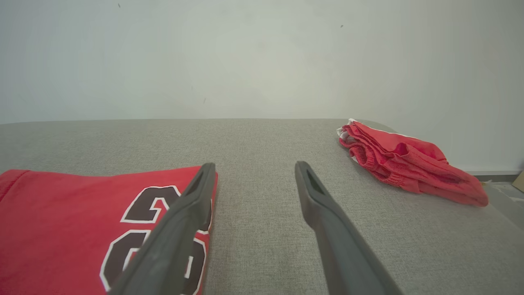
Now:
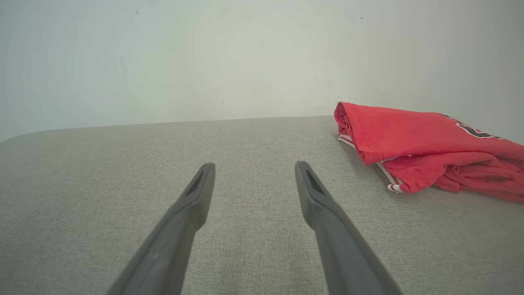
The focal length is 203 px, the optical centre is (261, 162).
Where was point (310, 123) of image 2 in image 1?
[288, 126]
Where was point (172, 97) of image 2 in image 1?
[153, 93]
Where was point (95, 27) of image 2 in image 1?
[74, 18]
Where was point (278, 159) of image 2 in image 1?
[254, 160]
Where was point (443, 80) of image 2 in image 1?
[417, 89]
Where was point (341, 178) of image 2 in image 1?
hidden
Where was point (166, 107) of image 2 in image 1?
[146, 103]
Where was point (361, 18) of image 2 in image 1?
[341, 26]
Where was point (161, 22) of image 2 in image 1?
[143, 17]
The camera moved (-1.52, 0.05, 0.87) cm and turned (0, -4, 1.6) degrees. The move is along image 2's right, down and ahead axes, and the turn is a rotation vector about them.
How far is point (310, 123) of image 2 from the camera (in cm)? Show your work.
Same point in image 1: (288, 126)
Lens distortion: small
Without the rotation = (288, 126) rotated by (0, 4, -1.6) degrees = (302, 125)
Disparity in x = 302 − 310 = -8 px, too small to triangulate
Estimated depth ≈ 41.3 cm
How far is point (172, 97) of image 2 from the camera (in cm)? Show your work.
Same point in image 1: (153, 93)
Lens distortion: small
Without the rotation = (153, 93) rotated by (0, 4, -1.6) degrees = (169, 98)
Disparity in x = 169 − 172 = -3 px, too small to triangulate
Estimated depth ≈ 59.7 cm
